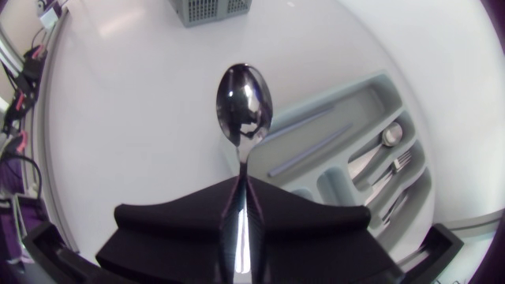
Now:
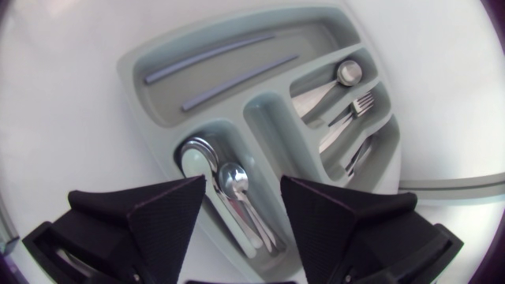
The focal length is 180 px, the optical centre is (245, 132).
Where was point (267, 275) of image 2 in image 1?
out of view
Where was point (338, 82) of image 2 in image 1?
[383, 144]
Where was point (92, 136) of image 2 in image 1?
[191, 189]
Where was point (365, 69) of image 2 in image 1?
[405, 129]
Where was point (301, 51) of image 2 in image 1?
[355, 120]
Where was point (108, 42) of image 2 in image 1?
[201, 108]
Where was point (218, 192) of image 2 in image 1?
hidden
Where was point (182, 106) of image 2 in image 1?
[269, 173]
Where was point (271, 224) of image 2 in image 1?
hidden
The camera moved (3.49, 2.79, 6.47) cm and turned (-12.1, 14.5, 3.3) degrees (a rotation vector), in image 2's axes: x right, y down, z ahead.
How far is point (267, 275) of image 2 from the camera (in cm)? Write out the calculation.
Same point in image 1: out of view, so can't triangulate
Depth by eye ≈ 15.0 cm
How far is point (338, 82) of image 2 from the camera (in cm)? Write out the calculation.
Same point in image 1: (383, 144)
Lens distortion: too large to triangulate
Depth by eye ≈ 25.6 cm
